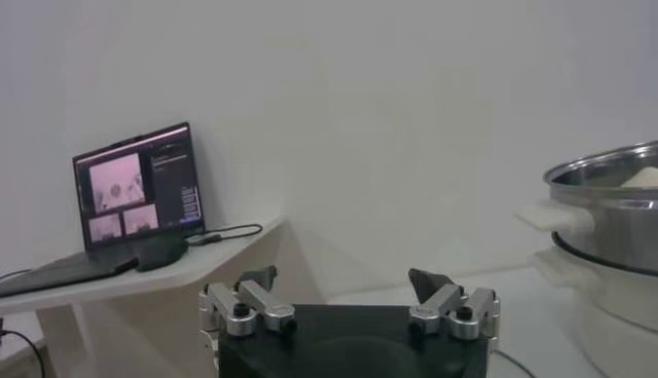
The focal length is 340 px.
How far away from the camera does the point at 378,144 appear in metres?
0.707

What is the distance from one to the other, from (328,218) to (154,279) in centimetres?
38.2

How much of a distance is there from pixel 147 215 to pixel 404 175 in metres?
0.621

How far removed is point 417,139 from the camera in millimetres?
686

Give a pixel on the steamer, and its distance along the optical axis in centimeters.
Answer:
[606,206], 29.7 centimeters

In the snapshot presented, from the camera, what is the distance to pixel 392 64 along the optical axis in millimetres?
681

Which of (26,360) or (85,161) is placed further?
(26,360)

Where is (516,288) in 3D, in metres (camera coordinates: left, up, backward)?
(-0.329, -0.172, -0.593)

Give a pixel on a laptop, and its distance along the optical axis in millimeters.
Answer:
(139, 194), 830 millimeters

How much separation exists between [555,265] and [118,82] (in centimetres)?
98.2

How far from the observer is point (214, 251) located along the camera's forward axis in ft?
1.806

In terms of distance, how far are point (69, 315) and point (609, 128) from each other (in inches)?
48.11

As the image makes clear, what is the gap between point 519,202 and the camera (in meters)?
0.656

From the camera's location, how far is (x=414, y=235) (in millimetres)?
712

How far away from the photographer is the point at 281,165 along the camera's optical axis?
76.5 centimetres

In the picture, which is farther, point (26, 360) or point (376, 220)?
point (26, 360)

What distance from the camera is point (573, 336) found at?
1.433 ft

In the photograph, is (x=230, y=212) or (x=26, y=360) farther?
(x=26, y=360)

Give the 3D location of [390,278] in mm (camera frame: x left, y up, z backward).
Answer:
(-129, -192, -733)
